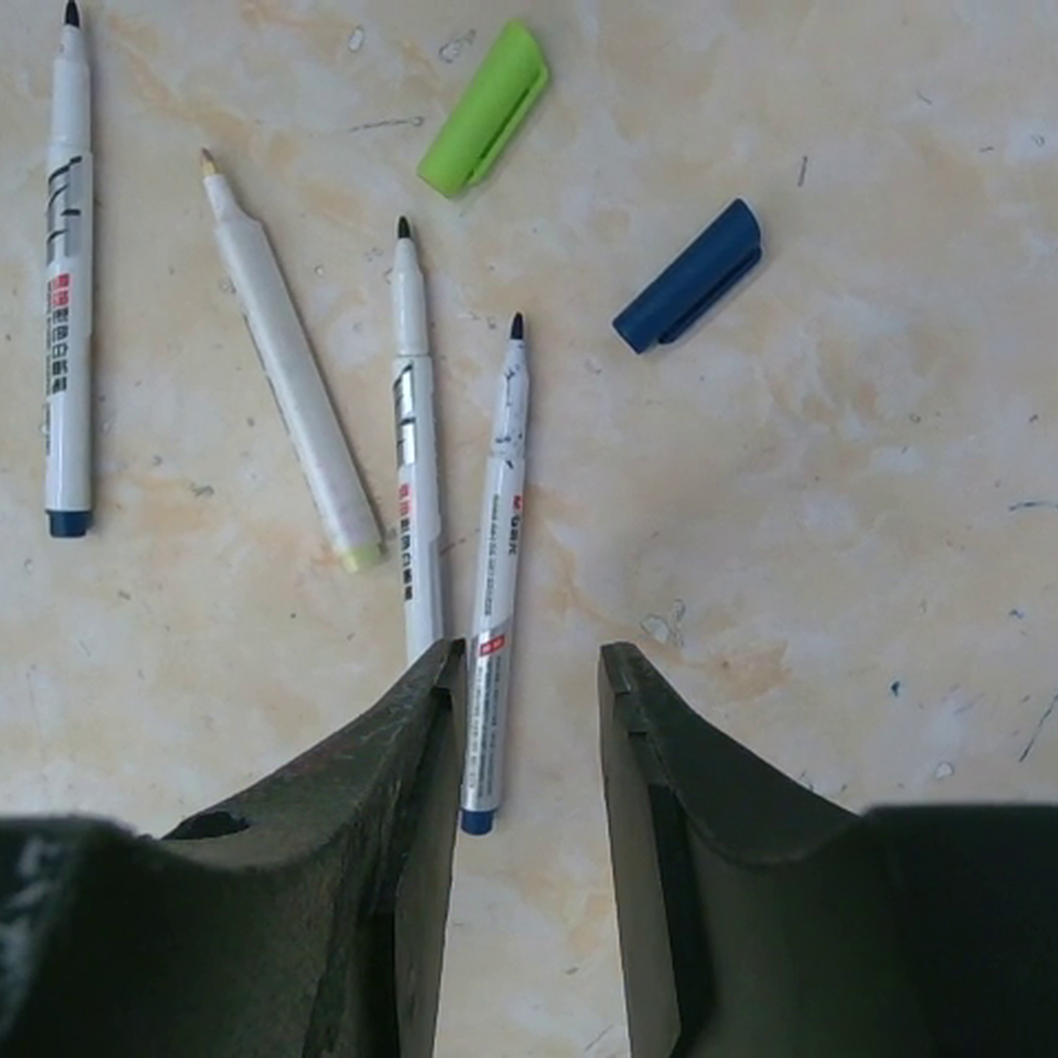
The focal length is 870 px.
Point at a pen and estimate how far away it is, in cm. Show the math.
Pixel: (501, 519)
Opposite edges: (478, 834), (514, 317)
Size in pixels = √((514 − 478)² + (834 − 317)²) = 518 px
True size ≈ 13.4 cm
Distance = focal length × true size / size in pixels = 870 × 13.4 / 518 = 22.5 cm
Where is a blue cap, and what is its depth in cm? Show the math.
Pixel: (726, 247)
Opposite edges: (631, 344), (757, 221)
Size in pixels = √((757 − 631)² + (344 − 221)²) = 176 px
True size ≈ 4.1 cm
Distance = focal length × true size / size in pixels = 870 × 4.1 / 176 = 20.3 cm
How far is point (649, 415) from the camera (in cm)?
22.1
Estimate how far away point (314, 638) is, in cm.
23.5
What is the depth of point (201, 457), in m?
0.231
